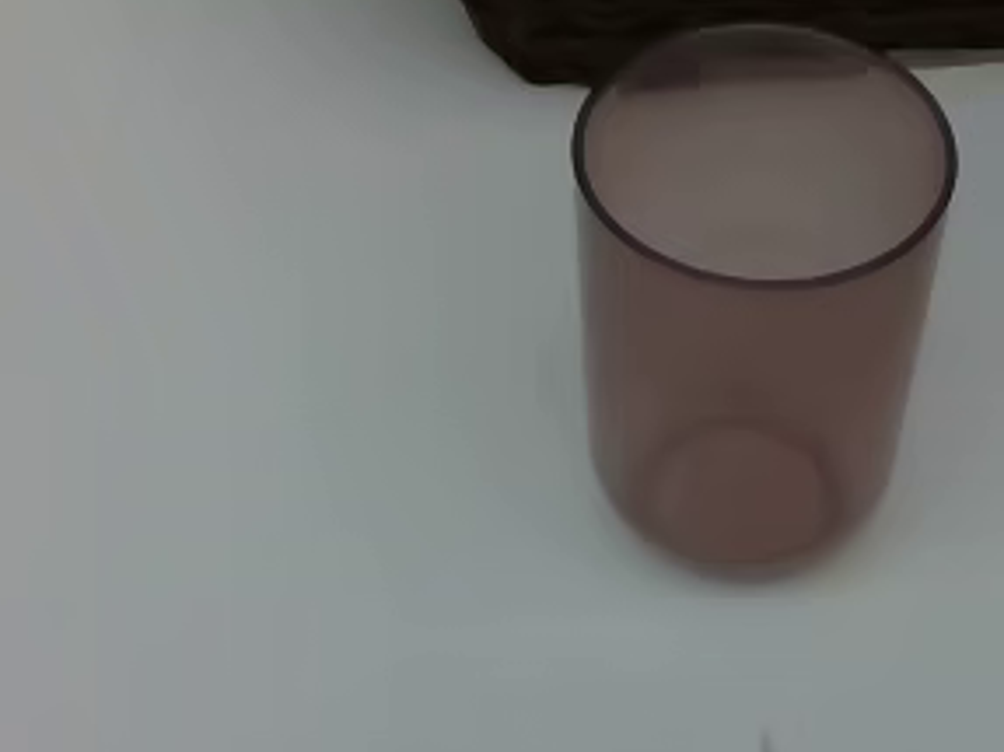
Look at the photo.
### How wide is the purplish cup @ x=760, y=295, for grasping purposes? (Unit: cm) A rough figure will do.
Looks like 6 centimetres.

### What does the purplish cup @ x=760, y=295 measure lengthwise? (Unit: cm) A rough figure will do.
Probably 11 centimetres.

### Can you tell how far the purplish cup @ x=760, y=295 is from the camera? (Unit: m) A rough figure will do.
Looks like 0.35 metres.

